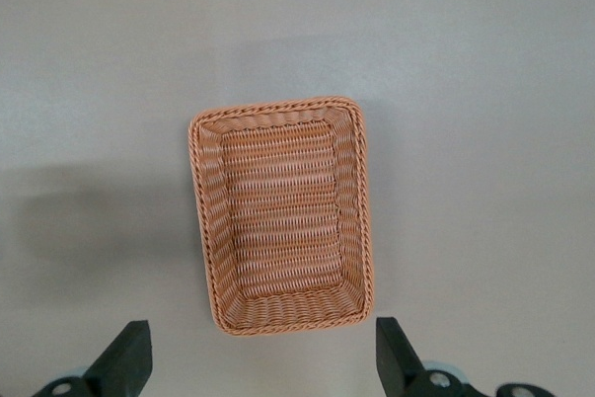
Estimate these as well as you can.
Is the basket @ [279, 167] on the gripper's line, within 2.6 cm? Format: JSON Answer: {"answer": false}
